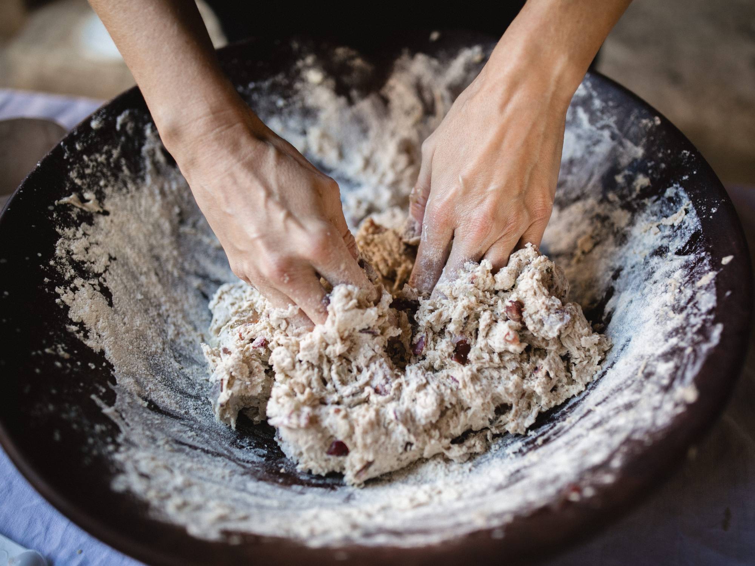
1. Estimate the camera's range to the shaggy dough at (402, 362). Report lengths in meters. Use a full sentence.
The shaggy dough at (402, 362) appears at a camera distance of 0.469 meters.
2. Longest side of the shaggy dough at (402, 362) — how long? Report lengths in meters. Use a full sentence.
Tip to tip, the shaggy dough at (402, 362) measures about 0.250 meters.
